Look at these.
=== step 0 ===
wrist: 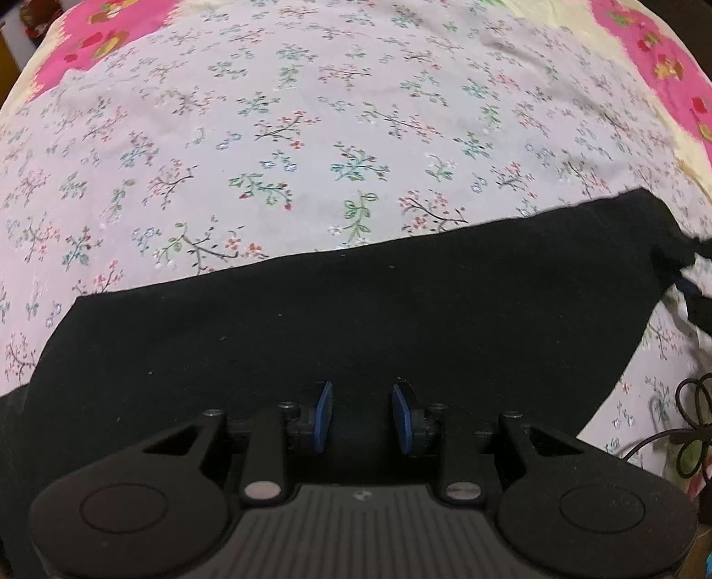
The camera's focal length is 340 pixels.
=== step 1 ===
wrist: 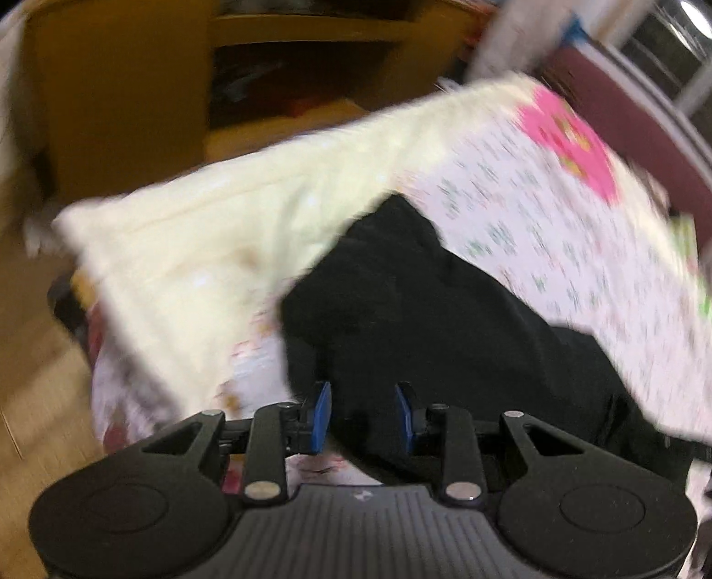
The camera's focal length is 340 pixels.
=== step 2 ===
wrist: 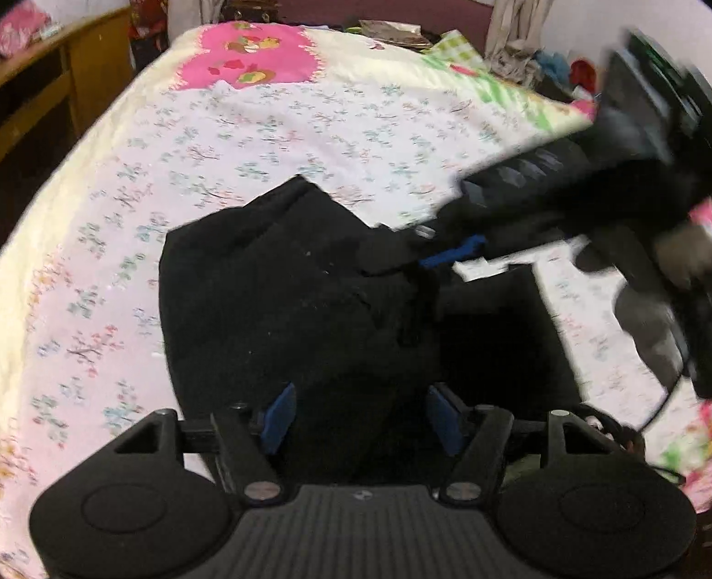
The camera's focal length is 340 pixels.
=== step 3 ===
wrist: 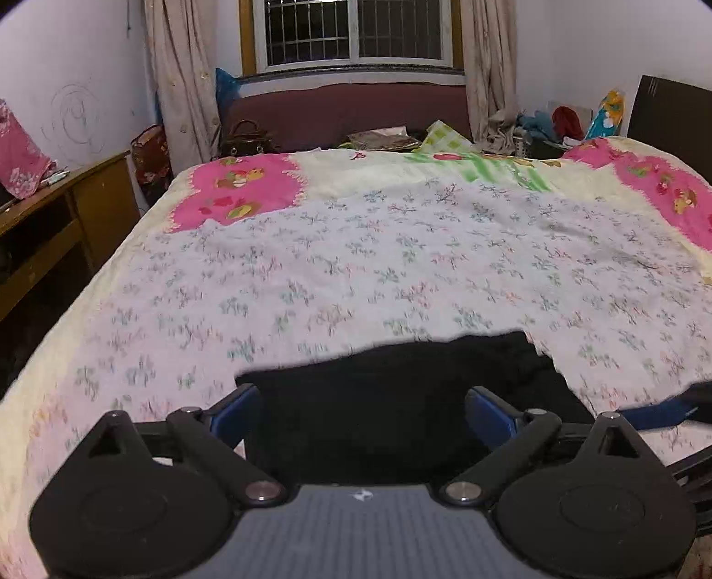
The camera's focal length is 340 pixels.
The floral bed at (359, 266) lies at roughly 47.9 cm from the camera.
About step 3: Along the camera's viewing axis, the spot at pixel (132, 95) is 159.2 cm out.
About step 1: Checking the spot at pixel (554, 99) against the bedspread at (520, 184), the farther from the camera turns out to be the spot at pixel (554, 99).
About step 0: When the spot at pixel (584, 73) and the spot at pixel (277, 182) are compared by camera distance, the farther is the spot at pixel (584, 73).
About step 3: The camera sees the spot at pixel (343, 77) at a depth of 194.1 cm.
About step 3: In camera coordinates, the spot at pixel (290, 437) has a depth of 19.4 cm.
